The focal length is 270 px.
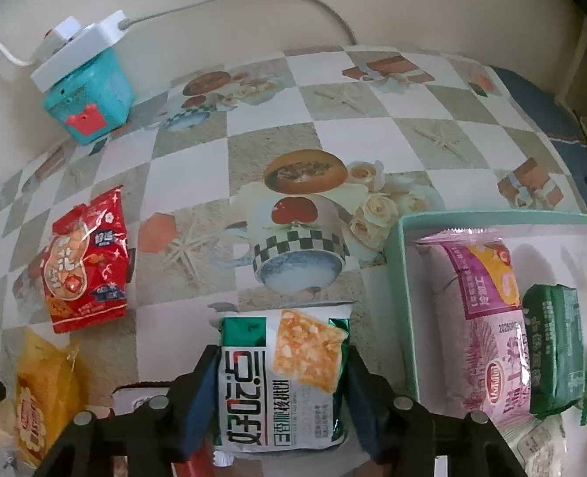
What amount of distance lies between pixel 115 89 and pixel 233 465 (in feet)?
1.101

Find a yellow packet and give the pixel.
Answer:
(40, 392)

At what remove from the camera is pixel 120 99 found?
222mm

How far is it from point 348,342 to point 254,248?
0.076m

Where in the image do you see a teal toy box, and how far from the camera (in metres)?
[91, 95], 0.181 metres

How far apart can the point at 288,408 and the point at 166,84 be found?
34.4cm

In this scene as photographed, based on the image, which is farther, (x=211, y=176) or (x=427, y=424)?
(x=211, y=176)

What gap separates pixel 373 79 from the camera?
0.228 metres

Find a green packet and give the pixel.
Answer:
[556,344]

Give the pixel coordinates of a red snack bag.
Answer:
(86, 260)

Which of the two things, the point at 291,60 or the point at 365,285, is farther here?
the point at 291,60

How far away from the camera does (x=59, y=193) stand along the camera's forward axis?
0.658 ft

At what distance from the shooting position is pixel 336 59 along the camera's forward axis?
24.6 cm

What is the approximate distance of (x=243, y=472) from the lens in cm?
9.4

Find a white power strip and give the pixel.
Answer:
(75,45)

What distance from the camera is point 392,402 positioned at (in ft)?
0.222

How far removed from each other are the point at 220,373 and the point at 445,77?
345 mm

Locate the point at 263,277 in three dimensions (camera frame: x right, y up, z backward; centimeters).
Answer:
(-1.6, -2.1, -14.1)

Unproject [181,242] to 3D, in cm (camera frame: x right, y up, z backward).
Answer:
(-6.8, -0.1, -15.5)

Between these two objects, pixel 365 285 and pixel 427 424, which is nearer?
pixel 427 424

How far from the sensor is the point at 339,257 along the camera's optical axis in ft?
0.472

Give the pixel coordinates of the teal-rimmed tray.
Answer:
(405,251)

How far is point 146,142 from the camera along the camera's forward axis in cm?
21.0
